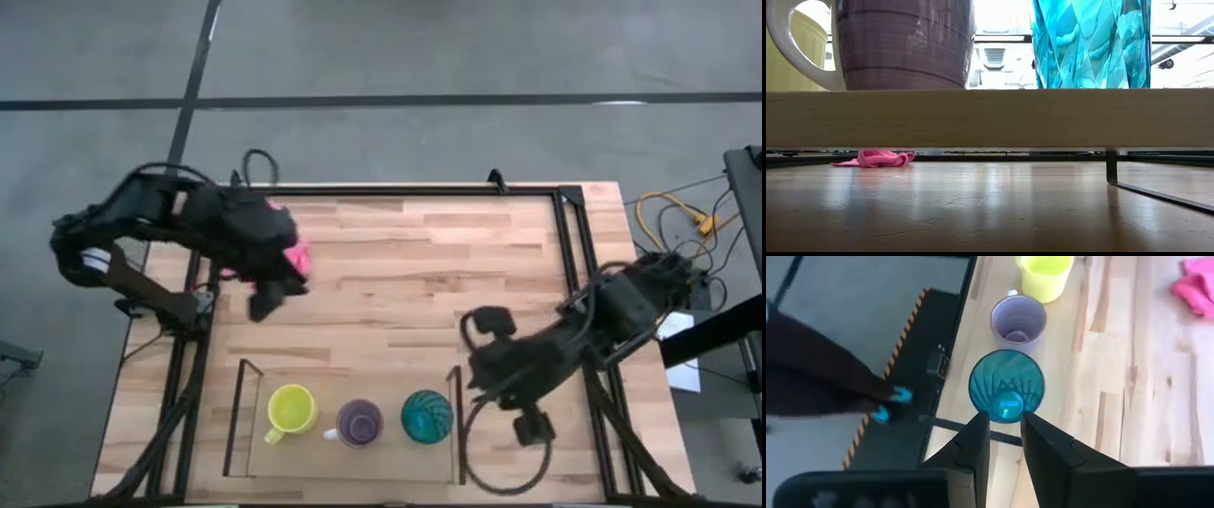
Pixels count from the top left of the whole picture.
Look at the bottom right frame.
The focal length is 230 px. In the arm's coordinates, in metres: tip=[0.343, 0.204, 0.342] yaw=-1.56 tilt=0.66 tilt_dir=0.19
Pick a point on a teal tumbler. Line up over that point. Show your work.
Teal tumbler: at (1006, 385)
Spot straight below the gripper: (1019, 441)
Offset right in the picture: about -0.012 m
Offset up in the picture: about 0.060 m
Picture right, in the arm's axes = (cos(yaw), sin(yaw)) = (cos(-1.56), sin(-1.56)) = (0.011, -1.000)
Picture up, in the arm's axes = (-sin(yaw), cos(yaw)) = (1.000, 0.011)
Move = offset right * picture right + offset up * picture up = -0.012 * (0.011, -1.000) + 0.060 * (1.000, 0.011) = (0.060, 0.013) m
Goal = tip + move = (0.343, 0.204) + (0.060, 0.013) = (0.403, 0.217) m
Distance to move = sqrt(0.060^2 + 0.013^2) = 0.061 m
Lined up before the move (within 0.02 m)? 0.061 >= 0.02, so no
